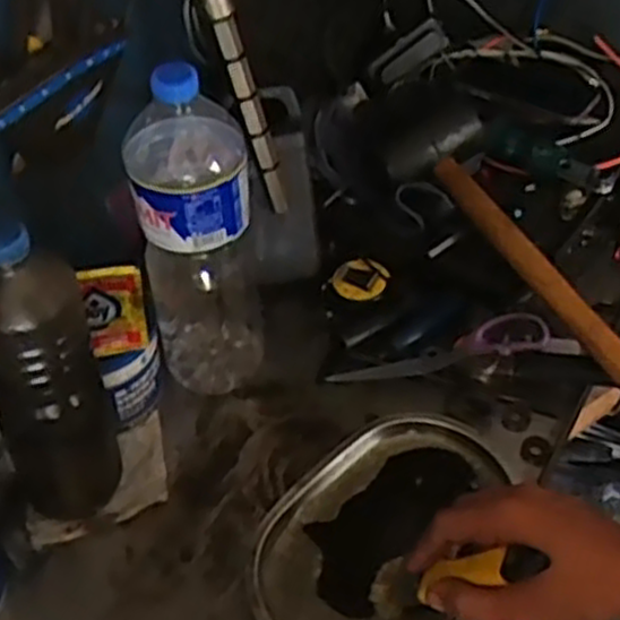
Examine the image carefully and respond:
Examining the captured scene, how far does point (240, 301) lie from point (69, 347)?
23.3 cm

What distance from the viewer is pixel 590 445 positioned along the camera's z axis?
1.23 meters

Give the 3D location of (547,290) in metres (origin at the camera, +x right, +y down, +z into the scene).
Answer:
(0.205, -0.017, 0.732)

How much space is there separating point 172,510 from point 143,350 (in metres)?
0.13

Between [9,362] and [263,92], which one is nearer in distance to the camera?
[9,362]

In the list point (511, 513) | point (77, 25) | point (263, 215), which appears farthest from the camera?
point (263, 215)

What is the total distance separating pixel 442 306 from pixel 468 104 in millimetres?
232

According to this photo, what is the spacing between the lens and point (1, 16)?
0.58 m

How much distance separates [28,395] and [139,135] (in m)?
0.19

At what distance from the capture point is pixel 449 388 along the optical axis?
0.74 m

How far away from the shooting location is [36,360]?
56.5 cm

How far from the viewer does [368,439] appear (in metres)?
0.70

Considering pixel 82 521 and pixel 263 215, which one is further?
pixel 263 215

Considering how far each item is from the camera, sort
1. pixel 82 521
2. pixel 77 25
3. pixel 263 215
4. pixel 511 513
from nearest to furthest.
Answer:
pixel 511 513, pixel 77 25, pixel 82 521, pixel 263 215

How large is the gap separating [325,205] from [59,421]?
36.6cm

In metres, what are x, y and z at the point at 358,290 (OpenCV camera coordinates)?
(0.046, -0.019, 0.813)

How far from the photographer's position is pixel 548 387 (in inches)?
28.37

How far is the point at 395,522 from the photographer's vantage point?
66.8cm

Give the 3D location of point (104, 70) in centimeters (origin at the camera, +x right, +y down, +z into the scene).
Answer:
(-15.9, -18.5, 65.7)

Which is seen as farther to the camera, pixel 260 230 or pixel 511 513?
pixel 260 230

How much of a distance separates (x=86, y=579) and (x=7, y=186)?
0.30 m

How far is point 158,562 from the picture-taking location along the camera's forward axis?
26.33 inches

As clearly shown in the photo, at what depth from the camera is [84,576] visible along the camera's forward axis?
2.187ft
